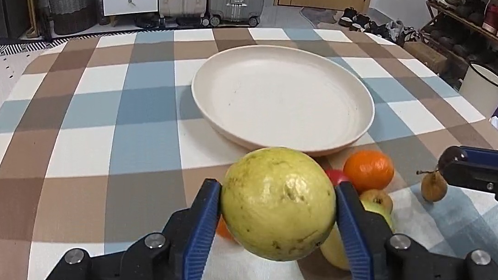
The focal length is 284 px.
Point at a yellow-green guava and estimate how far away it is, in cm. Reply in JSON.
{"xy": [279, 203], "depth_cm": 9.9}
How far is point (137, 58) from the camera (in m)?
0.361
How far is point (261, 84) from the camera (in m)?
0.341
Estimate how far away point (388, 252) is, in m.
0.075
